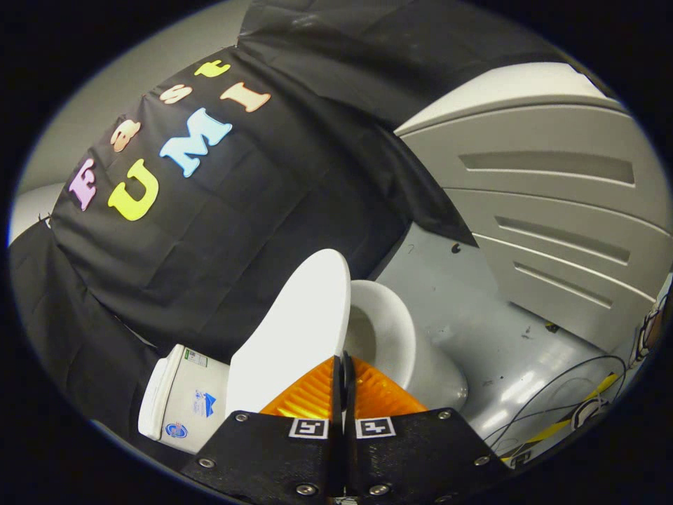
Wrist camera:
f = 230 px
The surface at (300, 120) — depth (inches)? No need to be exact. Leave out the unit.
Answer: 41
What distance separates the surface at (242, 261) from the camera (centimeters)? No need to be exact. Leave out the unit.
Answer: 108
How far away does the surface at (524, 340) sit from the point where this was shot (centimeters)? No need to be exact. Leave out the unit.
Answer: 44
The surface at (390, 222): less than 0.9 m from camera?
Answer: no
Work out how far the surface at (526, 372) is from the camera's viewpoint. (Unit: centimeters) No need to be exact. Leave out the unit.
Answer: 36
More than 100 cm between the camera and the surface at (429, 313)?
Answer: no
